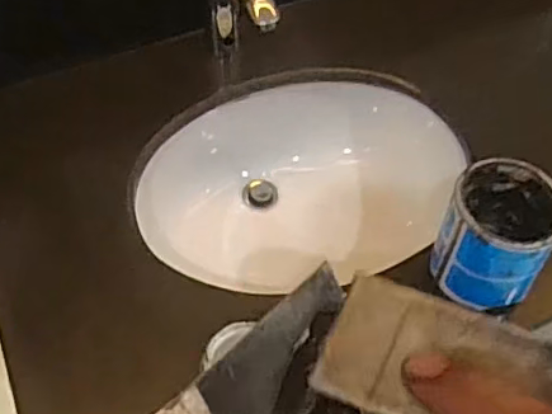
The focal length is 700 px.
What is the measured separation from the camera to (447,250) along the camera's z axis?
0.744 m

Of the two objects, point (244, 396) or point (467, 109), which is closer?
point (244, 396)

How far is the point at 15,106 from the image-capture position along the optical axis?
911 mm

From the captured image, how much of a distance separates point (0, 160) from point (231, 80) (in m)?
0.351

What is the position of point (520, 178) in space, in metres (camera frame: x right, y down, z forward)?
(0.252, -0.030, 0.738)

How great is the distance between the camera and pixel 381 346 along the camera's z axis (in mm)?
213

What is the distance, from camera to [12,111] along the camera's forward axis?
908 mm

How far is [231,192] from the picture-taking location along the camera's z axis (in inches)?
43.03

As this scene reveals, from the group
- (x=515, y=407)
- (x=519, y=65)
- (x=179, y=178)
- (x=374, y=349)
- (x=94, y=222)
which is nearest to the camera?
(x=515, y=407)

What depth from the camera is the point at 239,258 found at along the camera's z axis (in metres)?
1.030

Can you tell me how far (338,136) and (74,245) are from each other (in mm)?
418

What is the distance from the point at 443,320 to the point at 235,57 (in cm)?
85.8

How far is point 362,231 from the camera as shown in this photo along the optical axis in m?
1.048

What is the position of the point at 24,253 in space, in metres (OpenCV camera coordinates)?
(-0.289, 0.053, 0.800)

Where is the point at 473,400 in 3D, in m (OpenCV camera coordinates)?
(0.050, 0.049, 0.185)

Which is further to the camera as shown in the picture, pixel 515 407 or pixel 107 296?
pixel 107 296

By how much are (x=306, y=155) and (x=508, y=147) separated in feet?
1.710

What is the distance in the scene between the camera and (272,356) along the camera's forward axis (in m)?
0.227

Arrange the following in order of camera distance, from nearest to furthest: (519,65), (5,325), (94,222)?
1. (5,325)
2. (94,222)
3. (519,65)

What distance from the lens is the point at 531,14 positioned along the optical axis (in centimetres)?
126.9

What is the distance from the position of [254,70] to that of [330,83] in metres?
0.121

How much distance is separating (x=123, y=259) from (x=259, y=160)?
0.347 m

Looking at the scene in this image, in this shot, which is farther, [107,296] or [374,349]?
[107,296]
